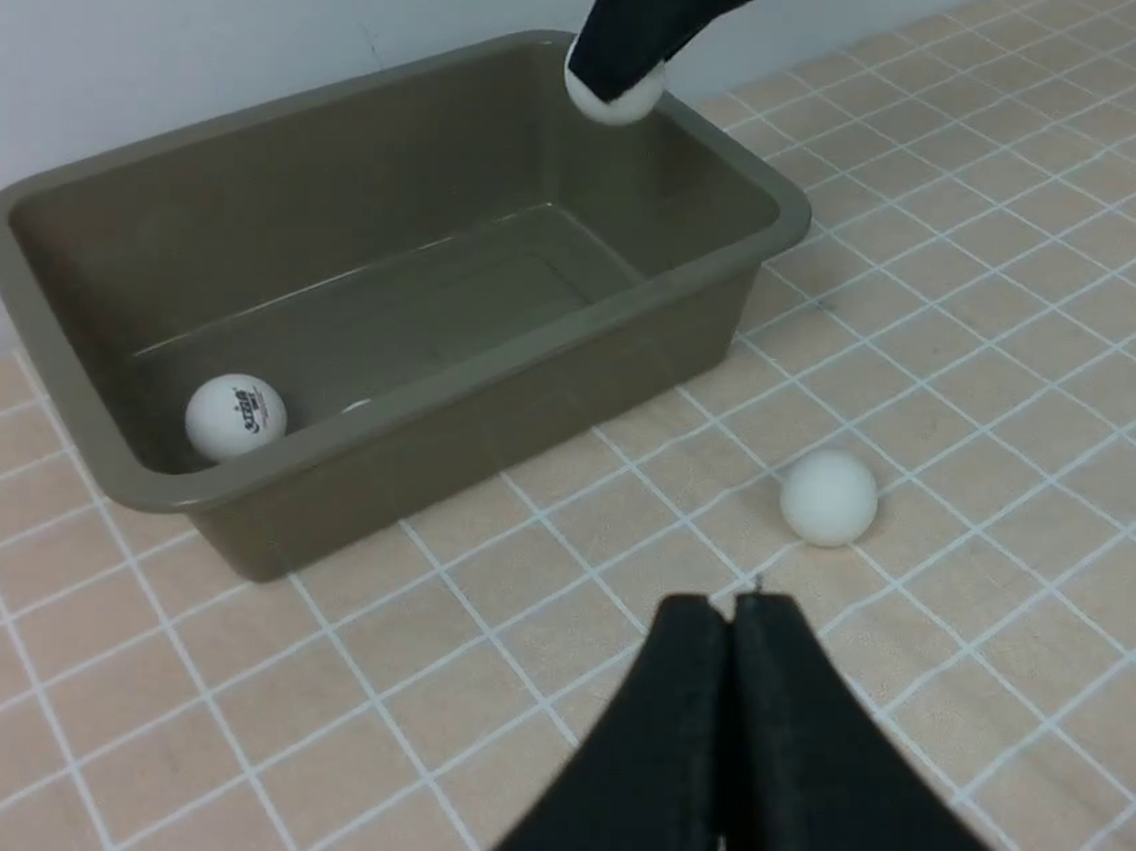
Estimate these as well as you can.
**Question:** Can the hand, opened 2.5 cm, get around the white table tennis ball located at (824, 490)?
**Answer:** No.

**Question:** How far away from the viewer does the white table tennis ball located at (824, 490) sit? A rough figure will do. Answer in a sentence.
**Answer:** From the lens, the white table tennis ball located at (824, 490) is about 50 cm away.

